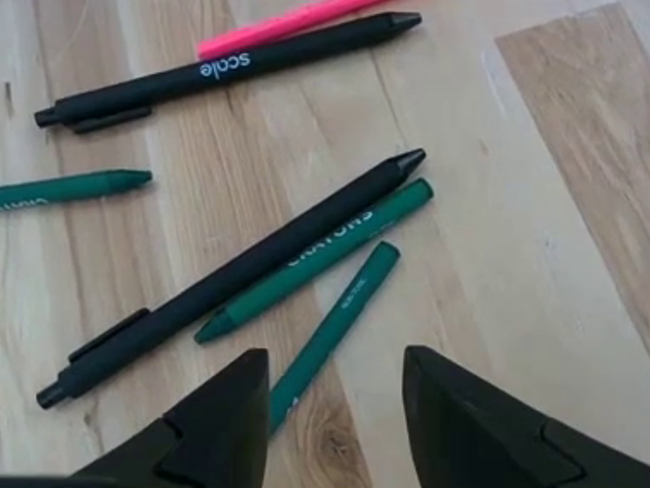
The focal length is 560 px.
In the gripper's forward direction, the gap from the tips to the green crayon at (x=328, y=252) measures 7.2cm.
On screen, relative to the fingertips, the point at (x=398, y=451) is lower.
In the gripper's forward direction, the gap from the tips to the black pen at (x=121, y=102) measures 11.6cm.
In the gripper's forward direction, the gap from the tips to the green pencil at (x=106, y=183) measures 9.7cm.
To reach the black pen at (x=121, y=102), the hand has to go left.
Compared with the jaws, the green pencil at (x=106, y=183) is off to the left.
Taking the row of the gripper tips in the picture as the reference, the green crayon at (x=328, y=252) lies above it.
